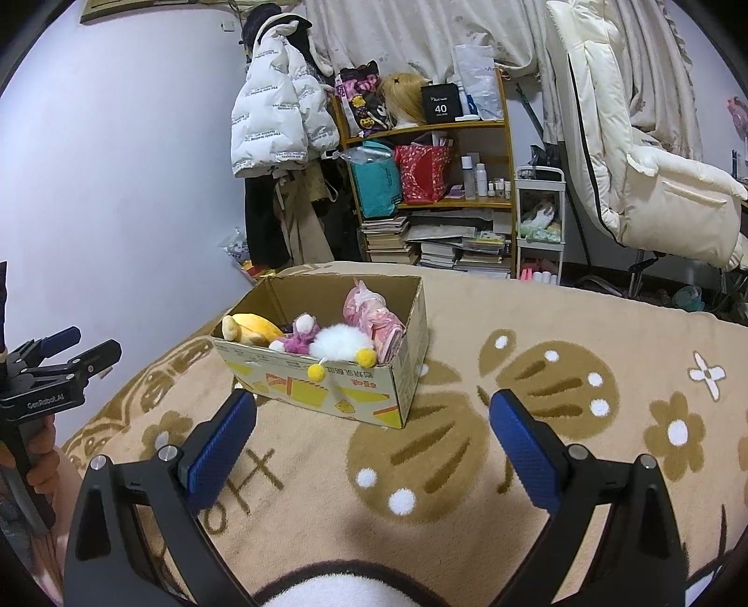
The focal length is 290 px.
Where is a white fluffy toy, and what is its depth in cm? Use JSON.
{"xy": [339, 342], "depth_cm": 24.9}
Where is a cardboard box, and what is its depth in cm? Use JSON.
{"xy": [377, 395], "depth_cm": 26.7}
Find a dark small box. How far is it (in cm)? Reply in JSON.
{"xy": [442, 106], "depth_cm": 85.4}
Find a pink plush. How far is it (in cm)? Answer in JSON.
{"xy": [305, 325], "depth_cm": 29.4}
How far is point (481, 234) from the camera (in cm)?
110.9
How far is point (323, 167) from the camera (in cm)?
122.0
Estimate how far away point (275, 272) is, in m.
1.330
